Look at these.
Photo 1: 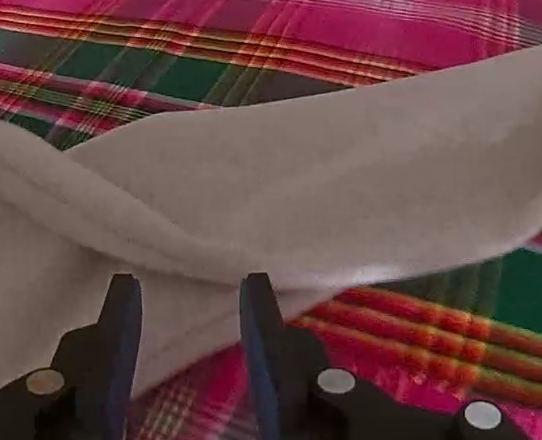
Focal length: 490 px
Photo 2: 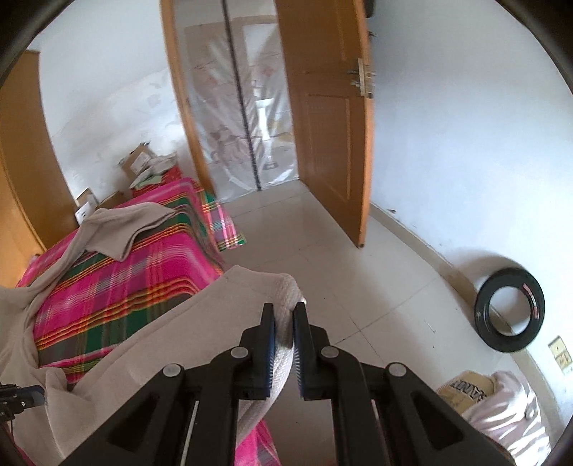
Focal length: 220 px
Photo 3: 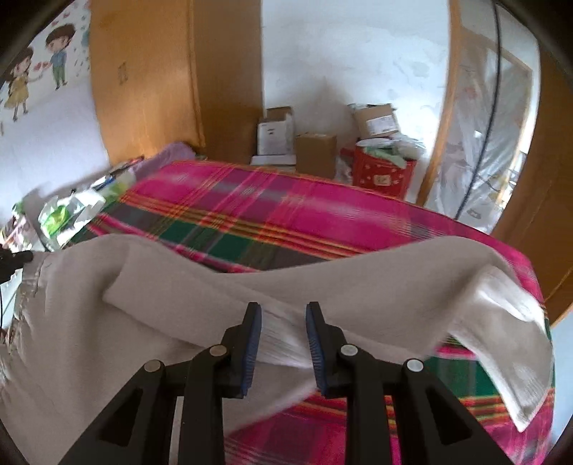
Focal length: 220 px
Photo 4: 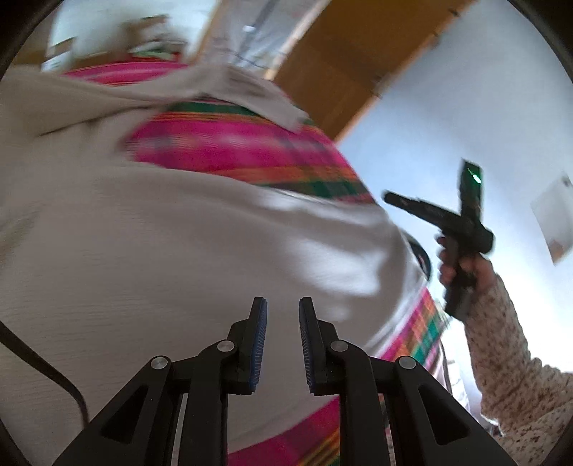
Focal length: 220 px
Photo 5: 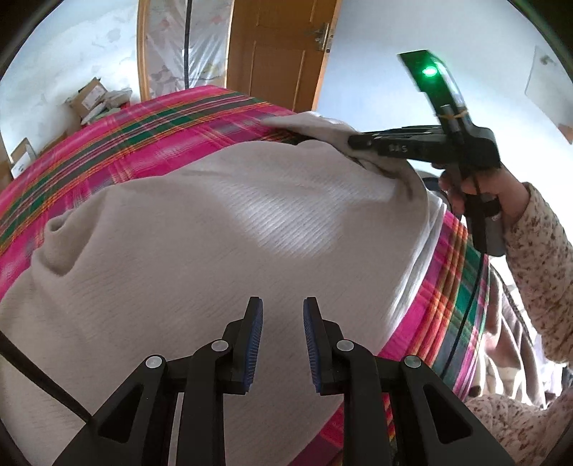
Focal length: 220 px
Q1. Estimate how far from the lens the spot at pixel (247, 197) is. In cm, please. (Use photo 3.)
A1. 29.2 cm

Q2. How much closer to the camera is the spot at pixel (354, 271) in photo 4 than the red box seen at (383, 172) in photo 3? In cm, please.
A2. 57.5 cm

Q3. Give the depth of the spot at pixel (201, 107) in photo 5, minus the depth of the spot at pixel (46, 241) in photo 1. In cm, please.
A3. 16.7 cm

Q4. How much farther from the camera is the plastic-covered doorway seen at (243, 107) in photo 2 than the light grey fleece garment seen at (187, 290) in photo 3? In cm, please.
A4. 127.6 cm

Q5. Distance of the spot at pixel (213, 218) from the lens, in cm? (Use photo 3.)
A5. 26.0 cm

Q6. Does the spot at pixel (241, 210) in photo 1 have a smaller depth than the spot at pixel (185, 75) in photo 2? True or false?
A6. true

